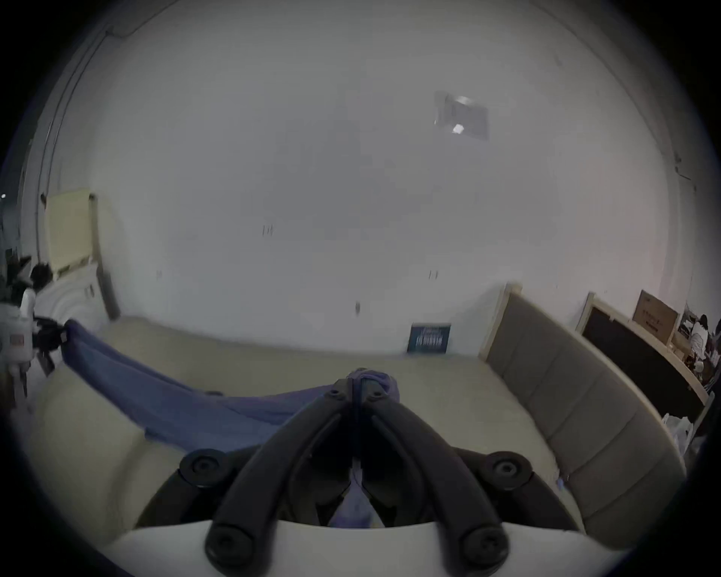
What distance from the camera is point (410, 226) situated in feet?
2.256

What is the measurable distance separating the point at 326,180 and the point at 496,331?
859mm

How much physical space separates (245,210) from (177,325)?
2.266 ft

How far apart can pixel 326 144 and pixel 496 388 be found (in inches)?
39.37

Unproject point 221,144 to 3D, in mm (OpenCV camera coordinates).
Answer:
(-512, -532, 560)

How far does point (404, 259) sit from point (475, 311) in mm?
386

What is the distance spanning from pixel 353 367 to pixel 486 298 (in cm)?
59.2

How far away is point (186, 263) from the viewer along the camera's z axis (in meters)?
0.716

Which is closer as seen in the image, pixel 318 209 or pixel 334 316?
pixel 318 209

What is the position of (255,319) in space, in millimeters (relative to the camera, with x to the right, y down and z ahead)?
(-430, 126, 800)

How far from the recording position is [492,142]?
566mm

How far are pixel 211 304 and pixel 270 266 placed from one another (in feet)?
1.169

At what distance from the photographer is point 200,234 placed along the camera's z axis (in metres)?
0.677

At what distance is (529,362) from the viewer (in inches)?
20.63

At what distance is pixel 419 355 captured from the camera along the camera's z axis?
799mm

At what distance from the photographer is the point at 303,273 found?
74.0cm

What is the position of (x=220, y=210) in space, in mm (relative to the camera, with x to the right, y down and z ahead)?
(-521, -290, 651)

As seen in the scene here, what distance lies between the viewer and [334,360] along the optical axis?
0.743 meters

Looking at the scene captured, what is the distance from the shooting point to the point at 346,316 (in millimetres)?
799

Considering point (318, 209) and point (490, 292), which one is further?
point (490, 292)
